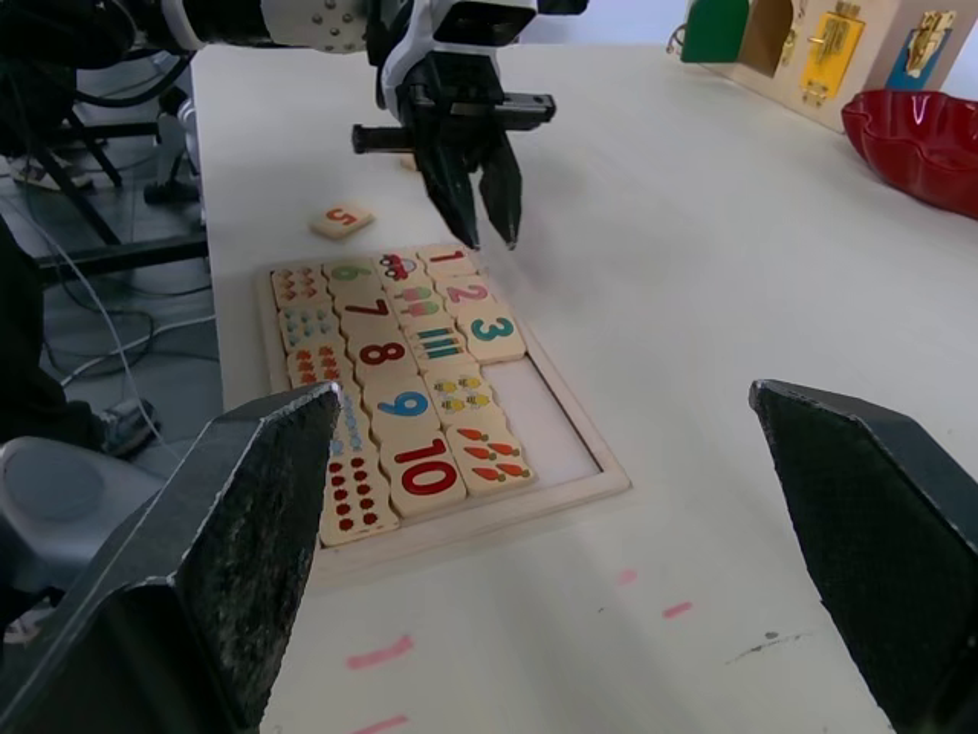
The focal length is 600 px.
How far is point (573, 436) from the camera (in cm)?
26.0
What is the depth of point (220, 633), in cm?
6.1
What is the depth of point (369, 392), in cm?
26.6
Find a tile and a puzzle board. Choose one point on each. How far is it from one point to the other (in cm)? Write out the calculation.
Tile: at (419, 467), depth ≈ 23.6 cm
Puzzle board: at (463, 439), depth ≈ 24.9 cm
Gap across the image ≈ 1.9 cm
Depth gap = 24.9 - 23.6 = 1.3 cm
Total distance = sqrt(gap across the image^2 + depth gap^2) = sqrt(1.9^2 + 1.3^2) = 2.3 cm
